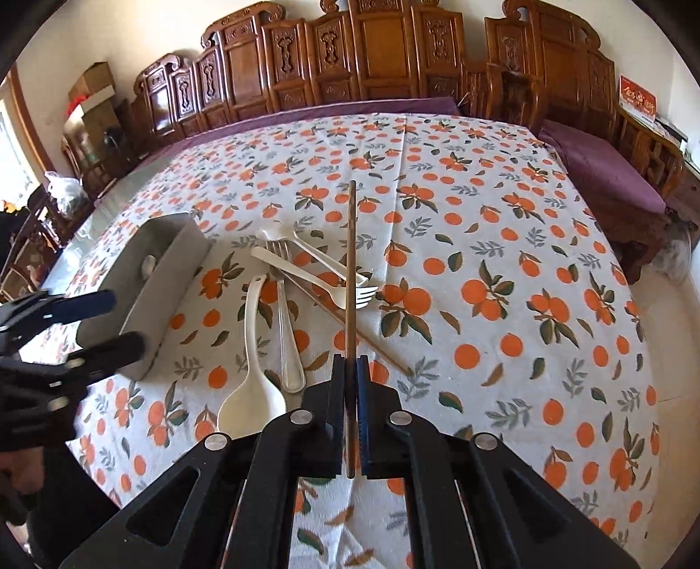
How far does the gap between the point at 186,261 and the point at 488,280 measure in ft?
1.068

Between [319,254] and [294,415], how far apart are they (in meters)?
0.203

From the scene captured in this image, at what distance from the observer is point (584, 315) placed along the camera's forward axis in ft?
0.625

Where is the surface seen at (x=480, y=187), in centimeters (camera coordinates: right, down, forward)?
(17.6, -13.3, 32.5)

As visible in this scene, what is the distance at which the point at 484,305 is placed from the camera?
0.218 metres

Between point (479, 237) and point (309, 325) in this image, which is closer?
point (309, 325)

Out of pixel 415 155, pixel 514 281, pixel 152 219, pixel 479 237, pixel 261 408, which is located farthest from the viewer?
pixel 415 155

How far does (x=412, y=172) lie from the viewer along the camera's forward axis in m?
0.362

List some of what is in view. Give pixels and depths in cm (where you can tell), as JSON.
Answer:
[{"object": "metal fork", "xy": [285, 317], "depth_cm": 23.6}, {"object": "orange-print cloth", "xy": [507, 264], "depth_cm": 24.0}, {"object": "white fork", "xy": [316, 282], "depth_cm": 24.9}, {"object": "tray", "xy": [148, 282], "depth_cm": 22.5}, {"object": "brown wooden chopstick", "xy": [350, 264]}, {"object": "large white spoon", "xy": [252, 388], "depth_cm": 19.9}]

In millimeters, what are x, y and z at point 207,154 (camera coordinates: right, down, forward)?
(-378, -351, 596)

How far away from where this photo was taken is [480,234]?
0.886 feet

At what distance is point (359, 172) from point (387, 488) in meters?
0.382

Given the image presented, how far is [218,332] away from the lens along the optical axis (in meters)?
0.240

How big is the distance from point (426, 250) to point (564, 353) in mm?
168

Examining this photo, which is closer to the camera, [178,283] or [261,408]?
[261,408]

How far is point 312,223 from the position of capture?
12.46 inches

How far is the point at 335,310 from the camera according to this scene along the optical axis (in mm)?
237

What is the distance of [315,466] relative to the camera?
0.204 ft
